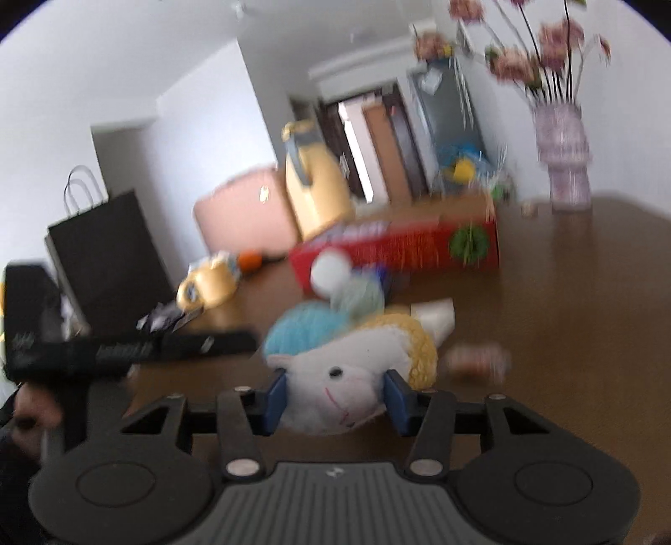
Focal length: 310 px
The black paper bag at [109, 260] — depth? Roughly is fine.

2 ft

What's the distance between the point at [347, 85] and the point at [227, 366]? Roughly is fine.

17 ft

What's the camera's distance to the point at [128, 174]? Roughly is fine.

11 ft

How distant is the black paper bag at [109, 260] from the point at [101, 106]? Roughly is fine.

11 ft

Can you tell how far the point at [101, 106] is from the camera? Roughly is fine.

7 ft

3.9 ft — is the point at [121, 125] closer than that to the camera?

No

